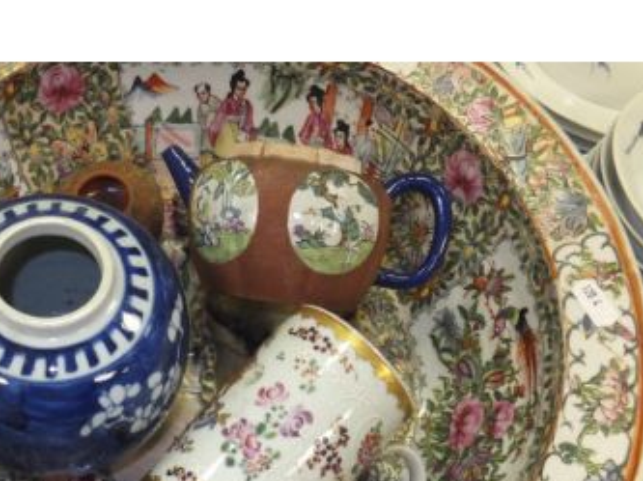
Operator: The porcelain mug at (286, 449) is how far from the blue and white ginger jar at (53, 333) (mm)? Spell it out.
Robot: One hundred seventeen millimetres
